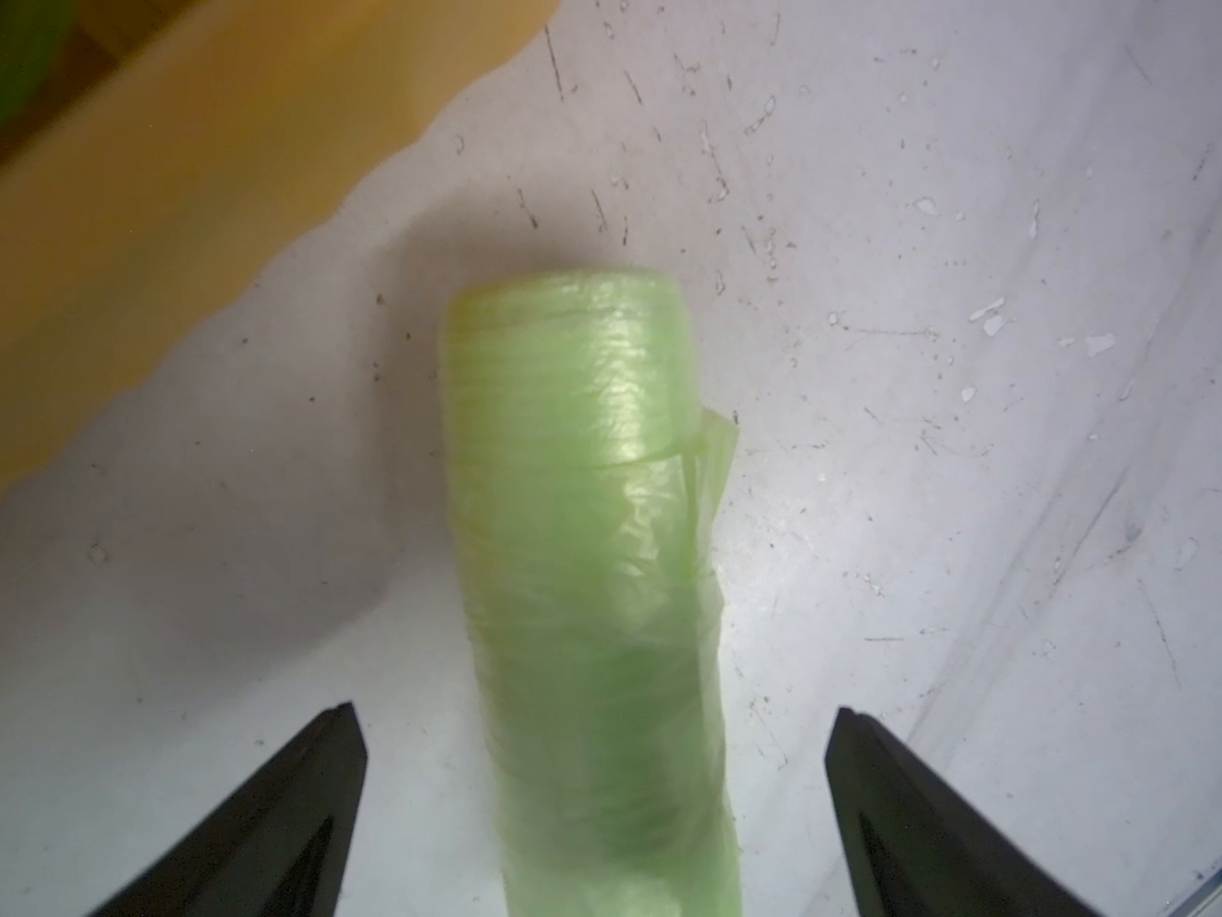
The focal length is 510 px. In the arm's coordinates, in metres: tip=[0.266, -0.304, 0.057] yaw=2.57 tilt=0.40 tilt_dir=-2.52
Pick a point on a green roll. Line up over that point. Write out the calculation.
Green roll: at (589, 447)
Going straight down, the gripper lands at: (620, 742)
Offset right in the picture: about -0.005 m
Offset up in the picture: about 0.053 m
Picture right, in the arm's axes = (cos(yaw), sin(yaw)) = (cos(2.57), sin(2.57)) = (-0.841, 0.541)
Picture up, in the arm's axes = (-sin(yaw), cos(yaw)) = (-0.541, -0.841)
Move = offset right * picture right + offset up * picture up = -0.005 * (-0.841, 0.541) + 0.053 * (-0.541, -0.841) = (-0.024, -0.047) m
Target = tip + move = (0.266, -0.304) + (-0.024, -0.047) = (0.242, -0.351) m
Distance to move = sqrt((-0.024)^2 + (-0.047)^2) = 0.053 m
Lined up to begin with (within 0.02 m)? 0.053 >= 0.02, so no
